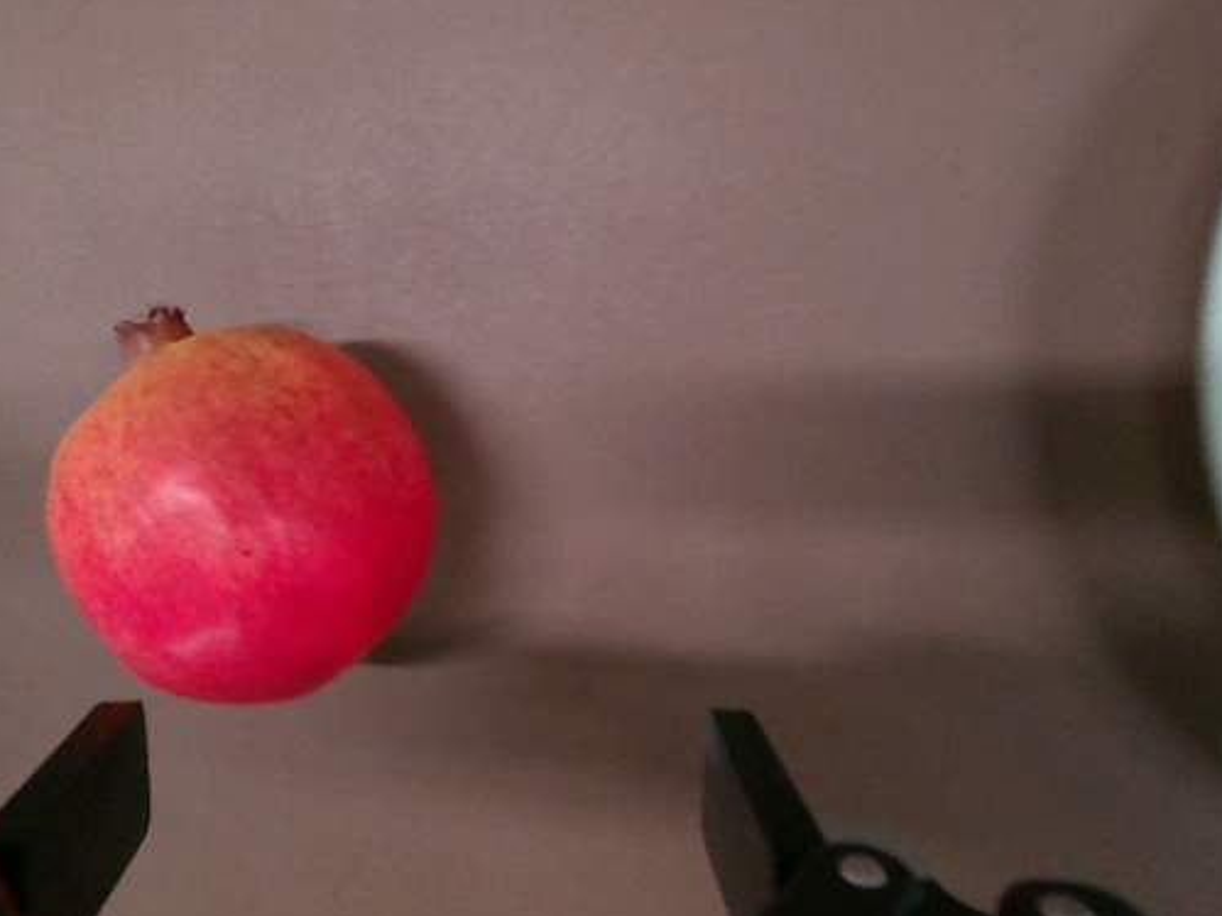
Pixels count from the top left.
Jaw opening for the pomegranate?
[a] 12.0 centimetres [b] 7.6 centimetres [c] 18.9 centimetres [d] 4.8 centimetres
b
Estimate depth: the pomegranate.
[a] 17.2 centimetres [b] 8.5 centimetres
a
